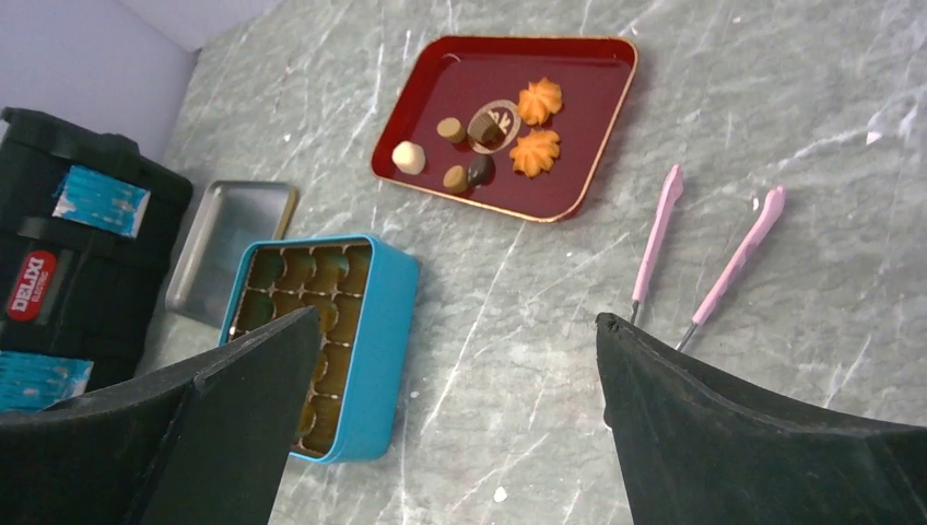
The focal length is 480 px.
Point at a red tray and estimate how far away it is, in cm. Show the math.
Location: (474, 70)
Endpoints: (478, 206), (525, 37)
Apparent span = sqrt((525 - 478)^2 + (206 - 37)^2) = 175 px
Real span: about 16.4 cm
Distance = focal length * real span / apparent span = 480 * 16.4 / 175 = 45.0 cm
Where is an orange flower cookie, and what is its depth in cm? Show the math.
Location: (536, 150)
Endpoints: (522, 172), (548, 131)
Apparent span = sqrt((548 - 522)^2 + (172 - 131)^2) = 49 px
Real span: about 4.1 cm
Distance = focal length * real span / apparent span = 480 * 4.1 / 49 = 40.2 cm
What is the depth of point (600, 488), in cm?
30.5
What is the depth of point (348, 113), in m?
0.567
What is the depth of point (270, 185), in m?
0.595
